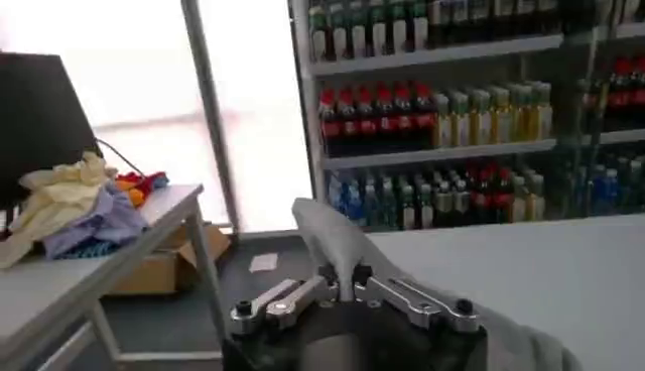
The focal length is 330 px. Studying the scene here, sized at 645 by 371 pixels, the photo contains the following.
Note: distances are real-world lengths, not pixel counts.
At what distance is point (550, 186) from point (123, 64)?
221.5 cm

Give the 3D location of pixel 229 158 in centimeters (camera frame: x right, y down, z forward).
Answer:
(-57.1, -18.8, 201.6)

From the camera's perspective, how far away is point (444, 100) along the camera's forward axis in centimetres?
123.7

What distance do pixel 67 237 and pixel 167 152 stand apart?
150.9 centimetres

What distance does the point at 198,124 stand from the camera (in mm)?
1960

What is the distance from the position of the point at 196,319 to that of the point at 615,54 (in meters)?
2.17

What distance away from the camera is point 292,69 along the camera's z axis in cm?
179.3

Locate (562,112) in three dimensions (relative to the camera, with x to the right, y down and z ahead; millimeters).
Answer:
(853, -275, 1174)

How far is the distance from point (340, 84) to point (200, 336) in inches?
51.02

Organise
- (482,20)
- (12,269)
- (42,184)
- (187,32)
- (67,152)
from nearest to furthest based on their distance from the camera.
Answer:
(12,269) < (42,184) < (67,152) < (482,20) < (187,32)

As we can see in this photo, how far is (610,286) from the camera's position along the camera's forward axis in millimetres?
396

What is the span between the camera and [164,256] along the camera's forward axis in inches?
68.84

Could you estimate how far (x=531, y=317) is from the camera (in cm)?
36.7

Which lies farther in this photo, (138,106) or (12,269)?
(138,106)

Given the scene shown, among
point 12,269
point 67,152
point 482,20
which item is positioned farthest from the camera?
point 482,20

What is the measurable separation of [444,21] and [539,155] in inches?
26.47

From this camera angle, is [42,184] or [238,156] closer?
[42,184]

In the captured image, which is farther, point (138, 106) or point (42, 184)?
point (138, 106)

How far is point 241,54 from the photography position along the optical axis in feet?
5.90

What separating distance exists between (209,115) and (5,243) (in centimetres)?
137.0

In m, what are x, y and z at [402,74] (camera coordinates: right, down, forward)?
(0.354, -0.518, 1.486)

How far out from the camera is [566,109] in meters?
1.16

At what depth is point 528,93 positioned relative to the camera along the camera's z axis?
3.927ft
